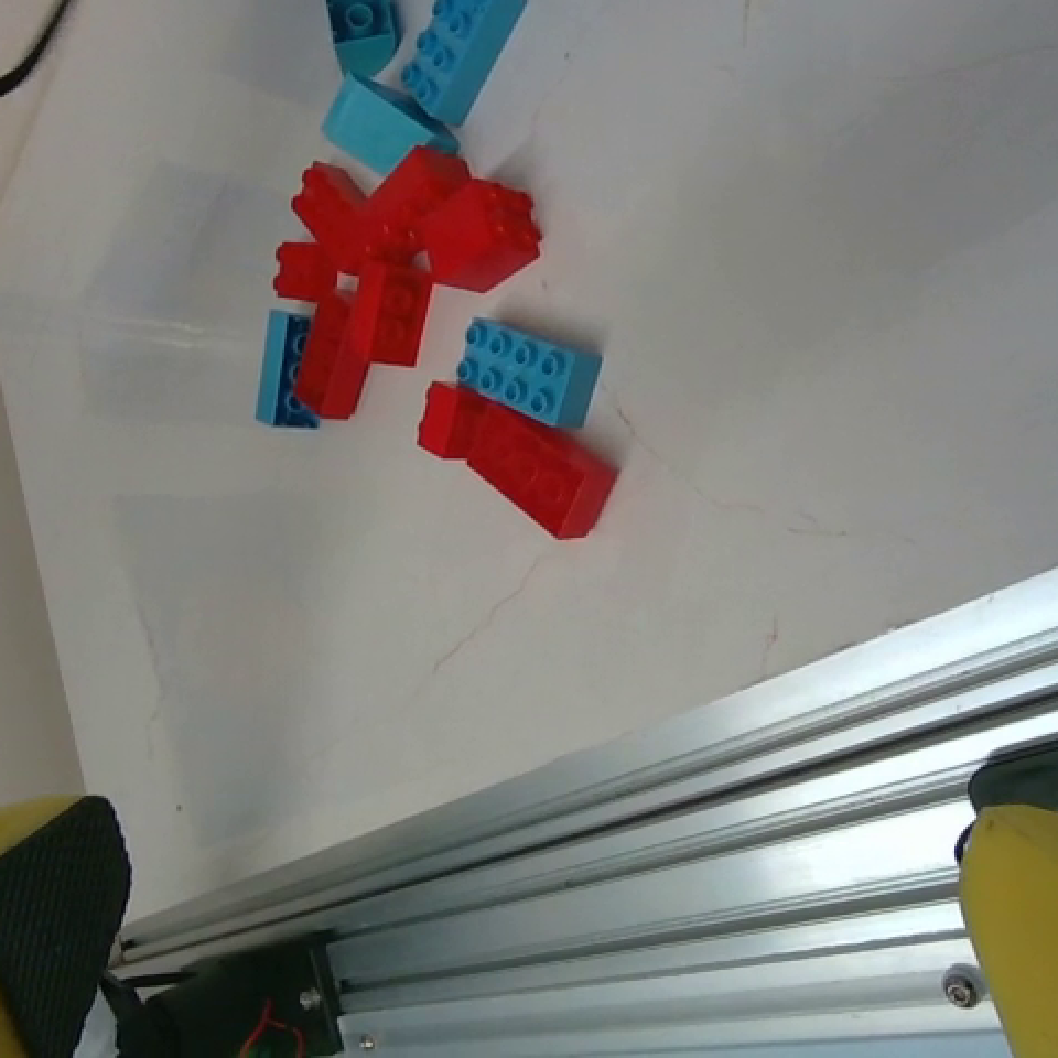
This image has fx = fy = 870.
**Question:** In a copy of this image mirrored top-to-bottom, is the blue lego at <543, 380> to the right or left of the long blue brick at <278, 408>?
**Answer:** Right

**Question:** After releasing the blue lego at <543, 380>, which way in the camera image should the wrist move to get to the long blue brick at <278, 408>, right or left?
**Answer:** Left

**Question:** In OpenGL-style texture coordinates with v = 0 at the bottom of the image, which has the smaller v, the red lego at <479, 236> or the long blue brick at <278, 408>?
**Answer:** The long blue brick

